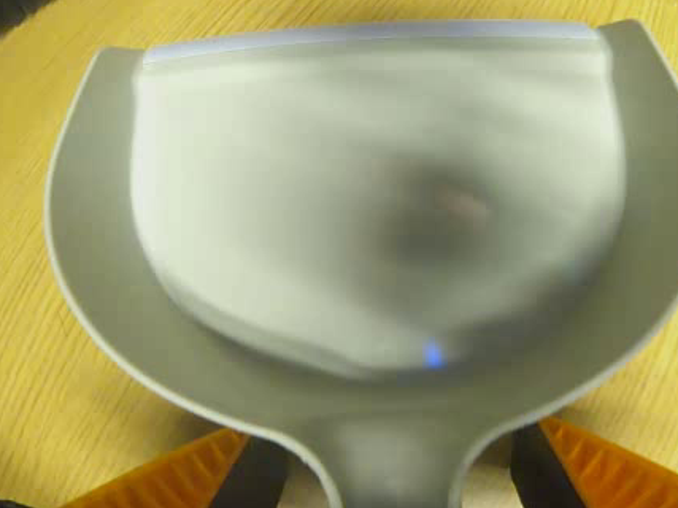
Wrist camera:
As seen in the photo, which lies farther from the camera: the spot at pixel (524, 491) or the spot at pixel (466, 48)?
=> spot at pixel (466, 48)
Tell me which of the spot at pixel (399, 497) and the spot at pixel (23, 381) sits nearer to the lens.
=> spot at pixel (399, 497)
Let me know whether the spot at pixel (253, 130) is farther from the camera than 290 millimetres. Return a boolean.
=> false
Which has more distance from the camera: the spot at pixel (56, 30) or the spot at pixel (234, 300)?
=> spot at pixel (56, 30)
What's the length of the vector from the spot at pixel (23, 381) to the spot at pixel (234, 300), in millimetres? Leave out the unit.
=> 104
